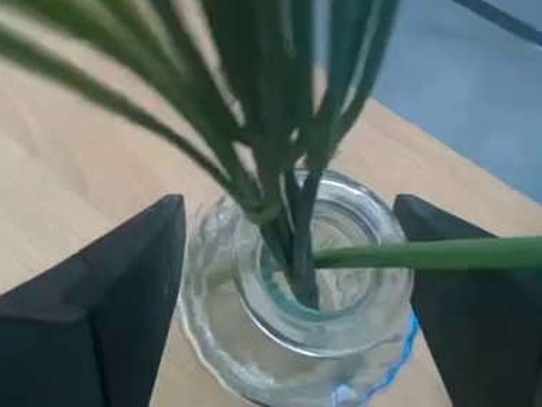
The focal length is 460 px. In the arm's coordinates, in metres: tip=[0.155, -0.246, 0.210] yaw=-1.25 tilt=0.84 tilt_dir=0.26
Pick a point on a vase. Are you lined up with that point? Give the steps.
Vase: pixel (292, 355)
Where the gripper would land if lowered straight down: (281, 227)
Offset right in the picture ≈ 0.004 m
Offset up in the picture ≈ -0.028 m
Picture right, in the arm's axes = (cos(yaw), sin(yaw)) = (cos(-1.25), sin(-1.25)) = (0.315, -0.949)
Picture up, in the arm's axes = (-sin(yaw), cos(yaw)) = (0.949, 0.315)
Move = offset right · picture right + offset up · picture up = 0.004 · (0.315, -0.949) + (-0.028) · (0.949, 0.315) = (-0.025, -0.013) m
New position = tip + move = (0.155, -0.246) + (-0.025, -0.013) = (0.130, -0.259) m
Distance to move = √((-0.025)² + (-0.013)²) = 0.028 m
Lined up (within 0.02 m)? 0.028 ≥ 0.02, so no
